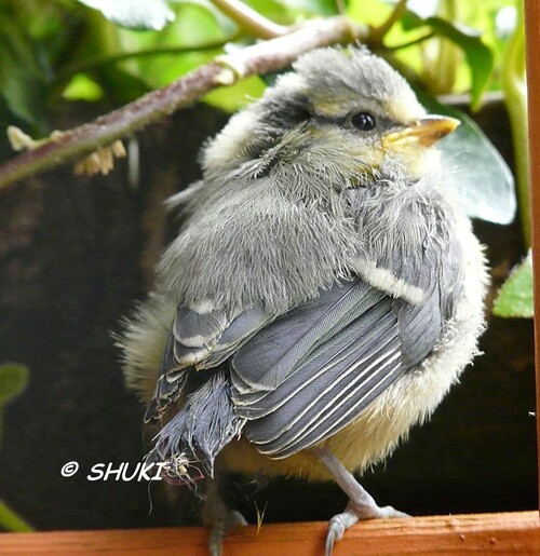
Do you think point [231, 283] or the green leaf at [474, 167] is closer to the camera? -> point [231, 283]
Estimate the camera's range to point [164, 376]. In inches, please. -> 7.3 in
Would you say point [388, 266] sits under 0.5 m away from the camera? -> yes
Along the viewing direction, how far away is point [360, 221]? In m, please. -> 0.197 m
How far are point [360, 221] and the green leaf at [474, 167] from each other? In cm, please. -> 3.3 cm
